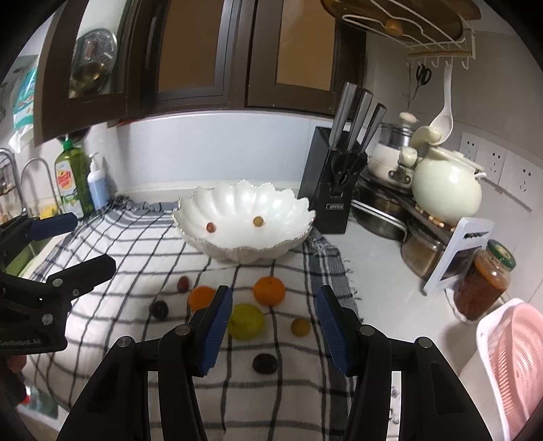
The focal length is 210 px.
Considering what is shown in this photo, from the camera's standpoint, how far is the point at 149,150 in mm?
473

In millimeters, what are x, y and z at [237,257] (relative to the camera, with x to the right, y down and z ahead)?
(-58, 37, 319)

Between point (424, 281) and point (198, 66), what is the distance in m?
0.86

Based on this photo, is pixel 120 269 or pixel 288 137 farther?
pixel 288 137

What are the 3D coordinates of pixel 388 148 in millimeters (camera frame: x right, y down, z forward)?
(271, -203, 416)

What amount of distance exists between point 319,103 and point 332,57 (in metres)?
0.18

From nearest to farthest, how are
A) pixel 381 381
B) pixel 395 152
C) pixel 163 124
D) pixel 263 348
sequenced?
pixel 381 381
pixel 263 348
pixel 395 152
pixel 163 124

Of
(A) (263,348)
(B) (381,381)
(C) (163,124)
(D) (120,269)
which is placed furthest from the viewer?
(C) (163,124)

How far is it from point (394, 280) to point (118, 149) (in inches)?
30.25

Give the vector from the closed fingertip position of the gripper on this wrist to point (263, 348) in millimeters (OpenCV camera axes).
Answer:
(-15, 107, 103)

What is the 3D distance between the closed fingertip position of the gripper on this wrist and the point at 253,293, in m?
0.19

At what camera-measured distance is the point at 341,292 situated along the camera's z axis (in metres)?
0.32

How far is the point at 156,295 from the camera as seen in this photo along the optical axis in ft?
0.92

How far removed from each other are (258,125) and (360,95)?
293 millimetres

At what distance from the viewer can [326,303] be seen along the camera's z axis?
99 millimetres

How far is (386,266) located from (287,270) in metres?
0.21

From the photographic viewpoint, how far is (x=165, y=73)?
467 millimetres

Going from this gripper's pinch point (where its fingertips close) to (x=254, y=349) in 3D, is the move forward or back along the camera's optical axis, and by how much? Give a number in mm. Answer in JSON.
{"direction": "forward", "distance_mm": 101}

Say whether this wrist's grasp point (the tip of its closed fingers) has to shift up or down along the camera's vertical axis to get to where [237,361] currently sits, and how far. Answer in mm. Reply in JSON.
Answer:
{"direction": "down", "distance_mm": 116}

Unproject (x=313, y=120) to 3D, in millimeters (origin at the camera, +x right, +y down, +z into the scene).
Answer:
(103, -306, 501)

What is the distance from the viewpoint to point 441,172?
0.854ft

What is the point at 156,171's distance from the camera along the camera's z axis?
1.675 feet

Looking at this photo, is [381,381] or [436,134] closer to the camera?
[381,381]

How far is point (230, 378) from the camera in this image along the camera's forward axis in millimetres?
194

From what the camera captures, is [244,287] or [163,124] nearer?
[244,287]

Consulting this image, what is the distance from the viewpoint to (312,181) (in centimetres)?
45.2

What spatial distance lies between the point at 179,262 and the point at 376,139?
0.62 meters
